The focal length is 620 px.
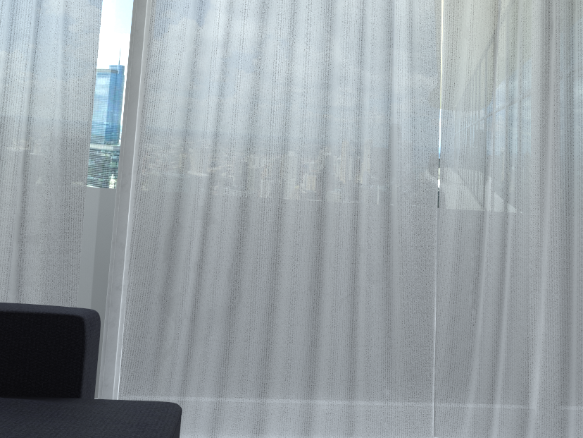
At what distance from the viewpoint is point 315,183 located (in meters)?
2.27

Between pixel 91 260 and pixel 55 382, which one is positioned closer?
pixel 55 382

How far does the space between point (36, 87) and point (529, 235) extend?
1899 mm

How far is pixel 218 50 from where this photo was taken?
7.58ft

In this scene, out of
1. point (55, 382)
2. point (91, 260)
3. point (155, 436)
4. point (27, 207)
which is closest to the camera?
point (155, 436)

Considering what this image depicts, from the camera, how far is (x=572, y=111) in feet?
7.81

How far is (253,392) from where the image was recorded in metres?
2.23

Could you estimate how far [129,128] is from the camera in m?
2.37

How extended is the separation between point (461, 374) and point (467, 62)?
120 centimetres

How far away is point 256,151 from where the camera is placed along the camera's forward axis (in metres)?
2.26

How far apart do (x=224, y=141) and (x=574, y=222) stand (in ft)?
4.50

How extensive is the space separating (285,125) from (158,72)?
0.50 meters

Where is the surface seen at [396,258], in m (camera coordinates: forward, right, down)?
(2.31, 0.39, 0.15)

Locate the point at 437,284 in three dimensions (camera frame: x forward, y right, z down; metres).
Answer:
(2.31, 0.54, 0.24)

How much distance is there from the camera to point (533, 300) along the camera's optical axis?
2312mm

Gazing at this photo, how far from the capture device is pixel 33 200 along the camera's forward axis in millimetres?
2236

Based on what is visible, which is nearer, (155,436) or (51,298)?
(155,436)

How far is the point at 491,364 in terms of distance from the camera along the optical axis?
7.57 ft

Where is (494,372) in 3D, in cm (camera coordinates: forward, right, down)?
(230, 75, 56)

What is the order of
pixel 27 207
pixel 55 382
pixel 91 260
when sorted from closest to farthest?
pixel 55 382, pixel 27 207, pixel 91 260

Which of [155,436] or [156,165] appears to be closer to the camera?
[155,436]

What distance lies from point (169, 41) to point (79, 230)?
756 mm

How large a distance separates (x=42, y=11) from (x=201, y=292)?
3.83 feet
